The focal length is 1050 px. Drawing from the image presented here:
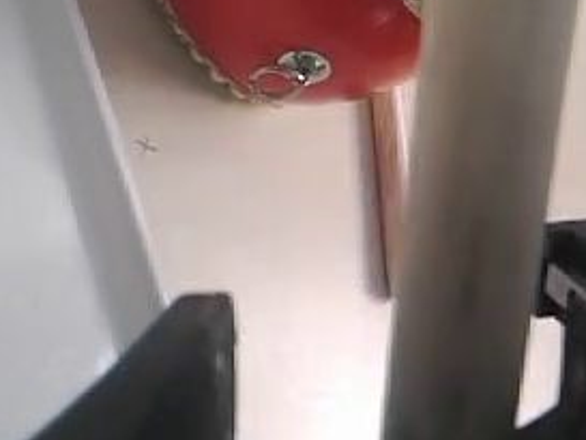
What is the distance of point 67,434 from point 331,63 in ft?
0.998

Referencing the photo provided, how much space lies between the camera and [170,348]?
10.3 centimetres

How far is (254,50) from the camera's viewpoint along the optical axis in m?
0.385

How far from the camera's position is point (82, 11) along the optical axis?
37.2 cm

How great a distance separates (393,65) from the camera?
39.2 centimetres

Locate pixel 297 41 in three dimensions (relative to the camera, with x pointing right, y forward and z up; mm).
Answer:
(1, 377, 64)

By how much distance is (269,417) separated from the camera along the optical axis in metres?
0.395

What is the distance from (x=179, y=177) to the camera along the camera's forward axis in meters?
0.390

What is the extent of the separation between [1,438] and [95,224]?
7.4cm

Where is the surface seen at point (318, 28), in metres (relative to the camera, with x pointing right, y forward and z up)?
(0.009, 0.371, 0.068)

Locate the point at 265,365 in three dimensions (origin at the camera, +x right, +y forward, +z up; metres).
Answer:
(-0.010, 0.401, -0.053)

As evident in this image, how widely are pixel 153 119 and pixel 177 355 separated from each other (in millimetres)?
293

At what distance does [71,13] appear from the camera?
355mm

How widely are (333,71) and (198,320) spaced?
0.288 metres

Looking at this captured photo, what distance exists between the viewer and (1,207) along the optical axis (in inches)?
12.75

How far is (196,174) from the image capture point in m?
0.397

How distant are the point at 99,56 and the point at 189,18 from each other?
0.038 metres
